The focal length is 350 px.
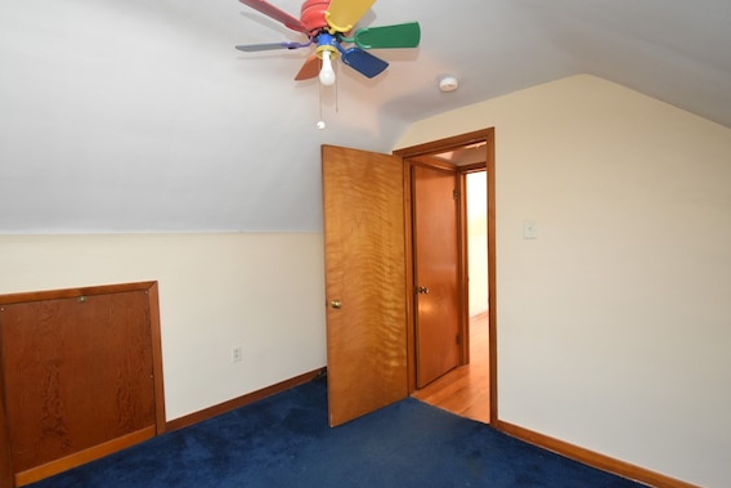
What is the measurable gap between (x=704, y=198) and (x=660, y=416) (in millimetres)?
1131

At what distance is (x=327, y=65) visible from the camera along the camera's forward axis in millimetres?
1235

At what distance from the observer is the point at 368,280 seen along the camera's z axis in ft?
8.46

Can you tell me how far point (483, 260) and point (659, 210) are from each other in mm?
3946

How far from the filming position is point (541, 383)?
7.24 ft

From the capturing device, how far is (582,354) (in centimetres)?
205

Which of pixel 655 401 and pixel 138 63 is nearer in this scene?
pixel 138 63

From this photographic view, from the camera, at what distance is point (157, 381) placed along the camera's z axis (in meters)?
2.33

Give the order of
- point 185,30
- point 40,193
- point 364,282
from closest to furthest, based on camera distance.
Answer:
point 185,30 → point 40,193 → point 364,282

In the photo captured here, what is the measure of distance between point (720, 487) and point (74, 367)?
353 centimetres

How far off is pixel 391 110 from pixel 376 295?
137 centimetres

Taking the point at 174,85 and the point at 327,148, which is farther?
the point at 327,148

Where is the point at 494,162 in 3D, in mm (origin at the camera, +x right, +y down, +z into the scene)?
(872, -545, 2360)

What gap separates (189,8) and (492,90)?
1731mm

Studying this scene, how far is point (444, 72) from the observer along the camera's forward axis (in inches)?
77.3

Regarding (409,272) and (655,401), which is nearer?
(655,401)

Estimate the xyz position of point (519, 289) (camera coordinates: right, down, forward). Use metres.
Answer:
(1.01, 0.30, 2.28)

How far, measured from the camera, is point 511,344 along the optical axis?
2321mm

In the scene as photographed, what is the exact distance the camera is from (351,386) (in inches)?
97.8

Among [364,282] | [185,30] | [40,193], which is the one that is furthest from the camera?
[364,282]

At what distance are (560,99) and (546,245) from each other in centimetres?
87

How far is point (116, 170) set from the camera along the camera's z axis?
1882 mm

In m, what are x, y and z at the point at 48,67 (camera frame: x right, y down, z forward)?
(-1.28, -0.71, 1.40)
